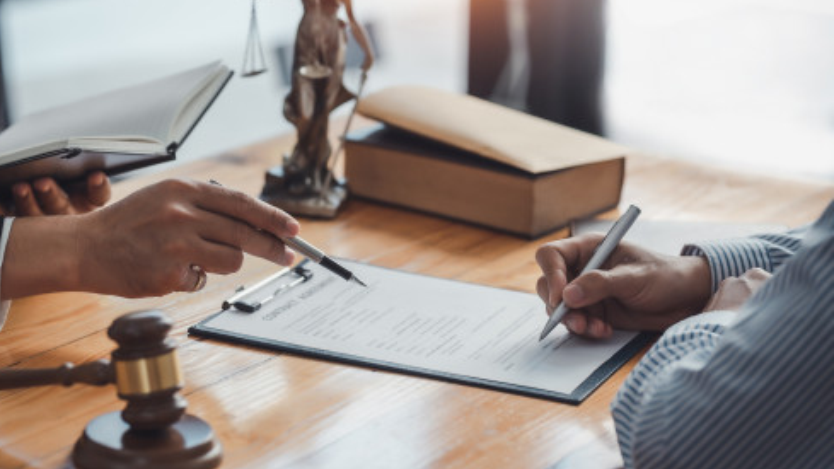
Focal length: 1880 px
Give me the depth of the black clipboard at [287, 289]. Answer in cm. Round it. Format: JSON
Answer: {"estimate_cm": 128}
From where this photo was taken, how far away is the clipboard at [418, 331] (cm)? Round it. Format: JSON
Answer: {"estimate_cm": 121}
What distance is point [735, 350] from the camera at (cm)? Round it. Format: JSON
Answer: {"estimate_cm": 99}
